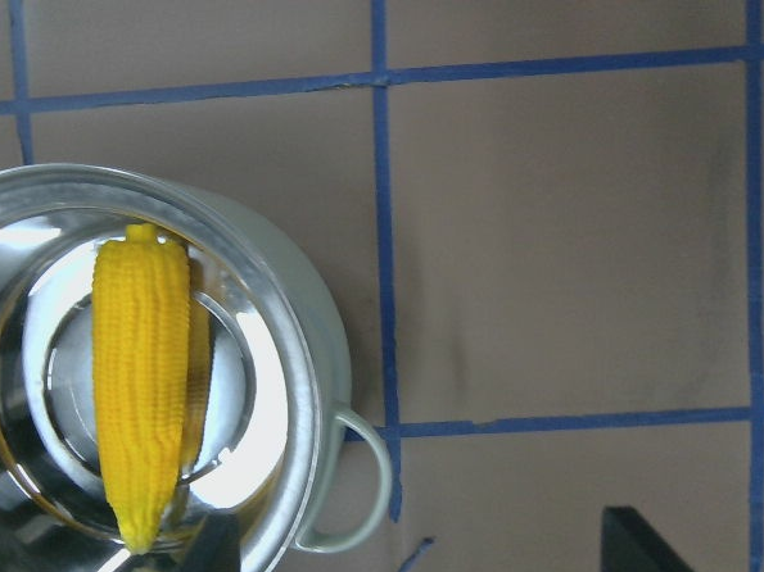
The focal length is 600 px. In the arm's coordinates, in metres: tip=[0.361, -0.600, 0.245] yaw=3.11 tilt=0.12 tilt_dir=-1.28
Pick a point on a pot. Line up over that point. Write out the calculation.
Pot: pixel (43, 538)
Spot straight below the gripper: (406, 394)
Offset right in the image ~ -0.217 m
Offset up in the image ~ -0.072 m
Image right, in the arm's axes = (cos(yaw), sin(yaw)) = (cos(3.11), sin(3.11)) = (-1.000, 0.032)
Image up, in the arm's axes = (-sin(yaw), cos(yaw)) = (-0.032, -1.000)
Move = offset right * image right + offset up * image up = -0.217 * (-1.000, 0.032) + (-0.072) * (-0.032, -1.000) = (0.219, 0.065) m
New position = tip + move = (0.361, -0.600) + (0.219, 0.065) = (0.580, -0.535) m
Length of the move = sqrt(0.219**2 + 0.065**2) = 0.228 m
Already lined up (within 0.02 m)? 0.228 >= 0.02, so no
